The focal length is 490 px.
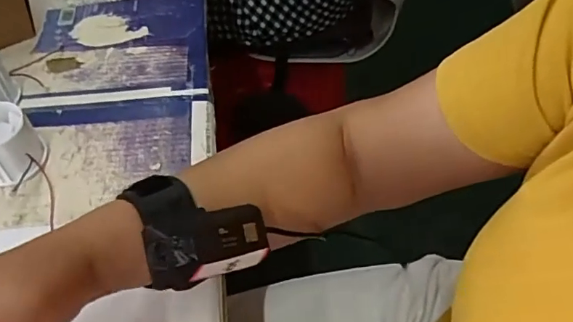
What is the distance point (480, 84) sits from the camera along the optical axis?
280 millimetres

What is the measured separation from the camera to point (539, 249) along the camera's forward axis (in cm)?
24.9

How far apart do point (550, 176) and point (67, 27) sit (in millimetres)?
496

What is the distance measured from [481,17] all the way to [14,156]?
65.39 inches

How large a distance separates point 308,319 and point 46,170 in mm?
275

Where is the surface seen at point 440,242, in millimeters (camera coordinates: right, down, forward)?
(157, 83, 540)

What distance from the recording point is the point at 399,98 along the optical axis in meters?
0.347

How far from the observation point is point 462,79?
0.292m

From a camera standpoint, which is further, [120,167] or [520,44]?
[120,167]

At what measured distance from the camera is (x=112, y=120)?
0.443 metres

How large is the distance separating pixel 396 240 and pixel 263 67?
0.480 meters

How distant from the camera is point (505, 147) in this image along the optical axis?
0.915ft

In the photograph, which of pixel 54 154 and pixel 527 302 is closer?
pixel 527 302

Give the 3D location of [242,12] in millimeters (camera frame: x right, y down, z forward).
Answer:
(-75, -251, 801)

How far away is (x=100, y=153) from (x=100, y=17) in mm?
206

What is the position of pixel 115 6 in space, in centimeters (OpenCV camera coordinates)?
(-20.5, -18.4, 55.0)

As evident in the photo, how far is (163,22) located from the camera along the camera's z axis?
21.05 inches

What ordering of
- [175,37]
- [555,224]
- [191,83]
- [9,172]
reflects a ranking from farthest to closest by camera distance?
[175,37]
[191,83]
[9,172]
[555,224]

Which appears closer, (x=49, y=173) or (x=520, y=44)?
(x=520, y=44)

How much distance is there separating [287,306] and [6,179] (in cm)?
28.2

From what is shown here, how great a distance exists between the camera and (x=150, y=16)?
1.767 feet

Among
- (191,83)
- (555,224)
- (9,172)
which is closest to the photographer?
(555,224)

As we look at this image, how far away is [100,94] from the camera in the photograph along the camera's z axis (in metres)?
0.460
